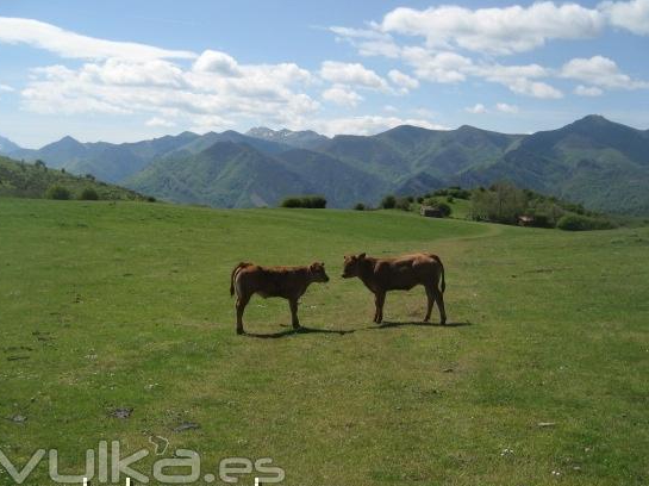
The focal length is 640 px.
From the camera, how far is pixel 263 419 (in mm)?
13886

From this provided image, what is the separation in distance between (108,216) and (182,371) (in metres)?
43.6

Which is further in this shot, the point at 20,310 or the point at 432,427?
the point at 20,310

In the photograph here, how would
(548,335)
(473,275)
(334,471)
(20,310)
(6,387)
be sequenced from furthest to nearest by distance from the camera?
(473,275), (20,310), (548,335), (6,387), (334,471)

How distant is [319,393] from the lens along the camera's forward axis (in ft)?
51.1

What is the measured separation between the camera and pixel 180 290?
30838 millimetres

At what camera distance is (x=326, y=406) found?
48.0ft

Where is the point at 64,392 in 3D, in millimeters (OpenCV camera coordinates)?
(-6283, 3618, 15439)

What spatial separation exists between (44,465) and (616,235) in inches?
2125

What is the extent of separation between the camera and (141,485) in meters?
11.0

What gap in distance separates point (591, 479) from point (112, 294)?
77.1 ft

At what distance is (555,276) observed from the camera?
33760mm

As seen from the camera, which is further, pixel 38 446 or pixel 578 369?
pixel 578 369

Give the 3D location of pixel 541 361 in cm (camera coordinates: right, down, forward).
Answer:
(594, 325, 1748)

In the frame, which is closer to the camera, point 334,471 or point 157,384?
point 334,471

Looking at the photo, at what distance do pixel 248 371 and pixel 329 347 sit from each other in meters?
3.29

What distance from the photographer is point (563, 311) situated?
24.4 metres

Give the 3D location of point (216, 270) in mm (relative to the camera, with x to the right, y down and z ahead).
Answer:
(-6295, 1630, 37091)

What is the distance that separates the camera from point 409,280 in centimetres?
2394

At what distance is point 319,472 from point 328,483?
0.41m

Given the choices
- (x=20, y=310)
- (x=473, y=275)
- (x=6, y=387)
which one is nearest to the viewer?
(x=6, y=387)

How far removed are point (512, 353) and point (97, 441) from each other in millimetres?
11561

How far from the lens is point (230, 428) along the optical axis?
13417 mm
